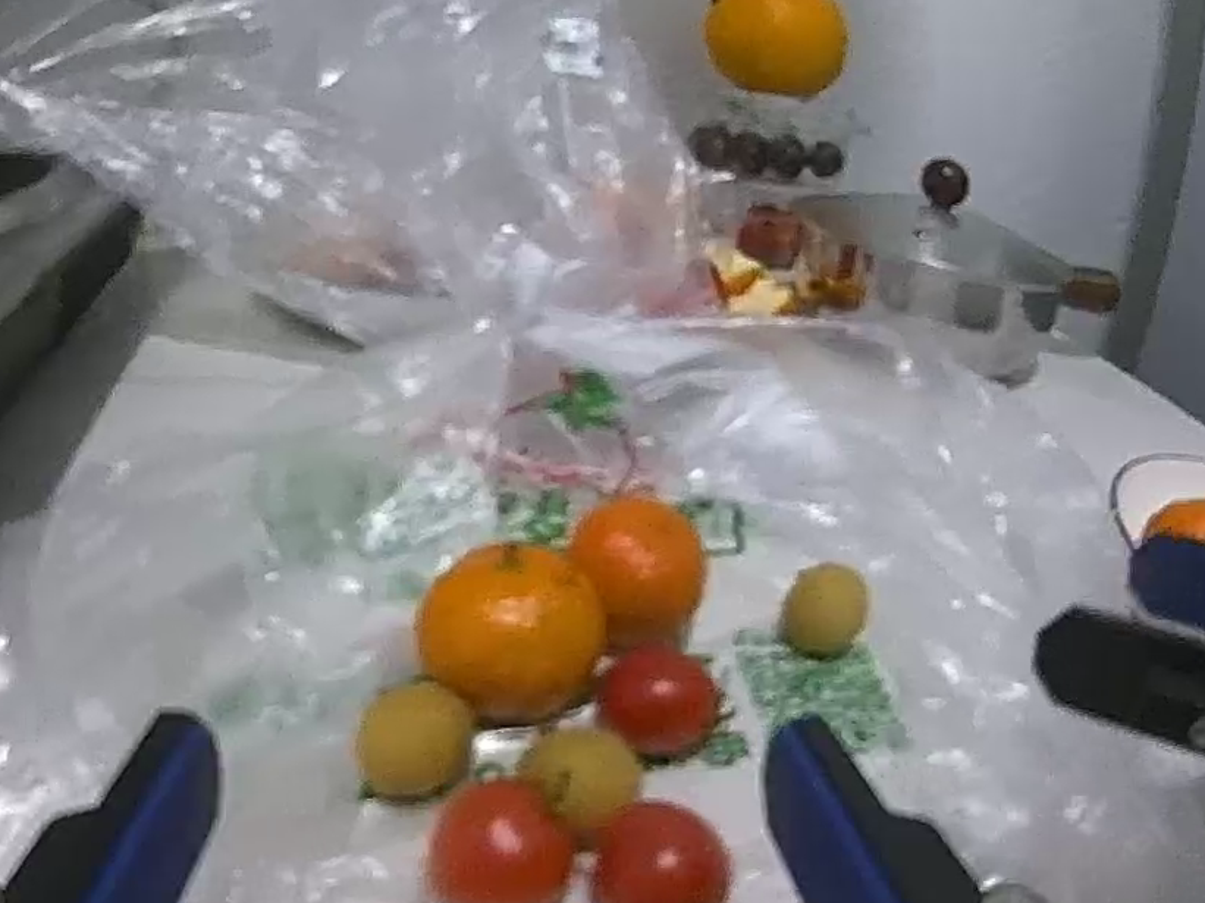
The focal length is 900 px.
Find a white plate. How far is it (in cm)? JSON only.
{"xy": [1147, 482], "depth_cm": 28.5}
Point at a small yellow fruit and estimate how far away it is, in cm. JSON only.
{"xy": [583, 773], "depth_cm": 17.3}
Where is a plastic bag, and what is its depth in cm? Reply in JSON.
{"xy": [420, 129], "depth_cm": 33.4}
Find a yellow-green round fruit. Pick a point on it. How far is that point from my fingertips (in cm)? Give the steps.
Where the fingertips would meet: pixel (481, 734), depth ≈ 13.1 cm
Yellow-green round fruit: pixel (413, 746), depth ≈ 18.2 cm
Ahead = object depth - fingertip depth = 18.2 - 13.1 = 5.1 cm
Right of the fingertips ≈ -1.4 cm
Down from the fingertips ≈ 1.7 cm
Distance = √(ahead² + right² + down²) = √(5.1² + (-1.4)² + 1.7²) = 5.6 cm
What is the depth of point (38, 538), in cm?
18.4
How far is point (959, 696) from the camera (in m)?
0.22
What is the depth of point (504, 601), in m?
0.20
